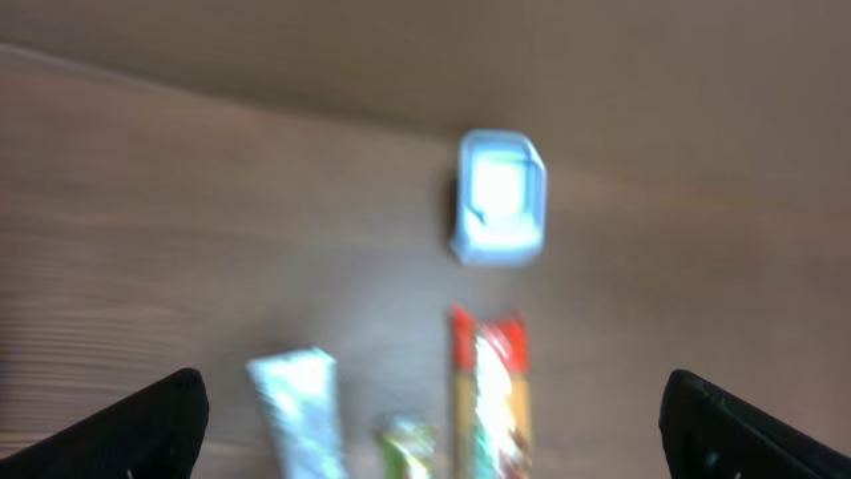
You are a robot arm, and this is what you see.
Is the tool tip left of the green packet? (yes/no) -> no
For the green packet, give the up-or-down offset from the gripper's boresight in the wrist image. -> down: 31.0 cm
From the fingertips, how far forward (along the gripper axis) is the green packet? -> 24.3 cm
